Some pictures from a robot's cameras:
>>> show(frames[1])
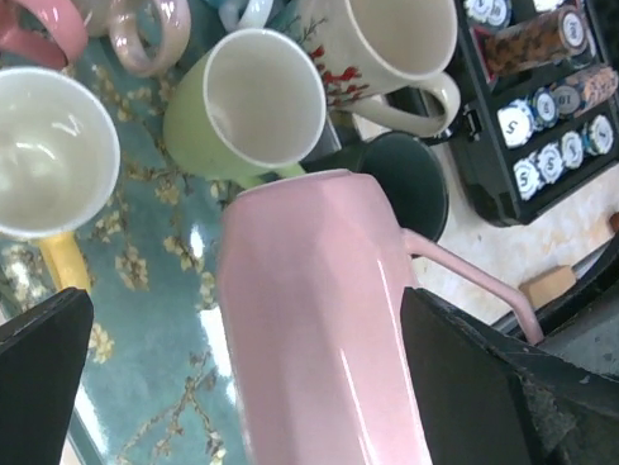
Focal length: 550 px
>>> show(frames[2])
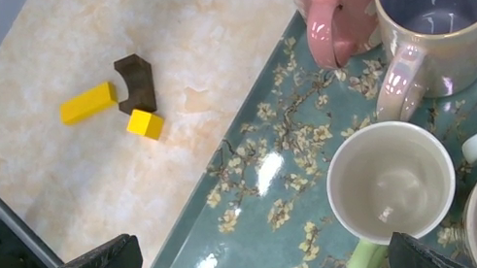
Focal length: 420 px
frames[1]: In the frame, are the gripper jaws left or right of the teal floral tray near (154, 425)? right
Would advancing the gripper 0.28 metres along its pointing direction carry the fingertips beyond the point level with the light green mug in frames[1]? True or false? true
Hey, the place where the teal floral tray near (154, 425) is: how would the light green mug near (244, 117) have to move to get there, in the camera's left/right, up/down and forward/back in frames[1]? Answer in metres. left 0.062 metres / down 0.214 metres / back 0.003 metres
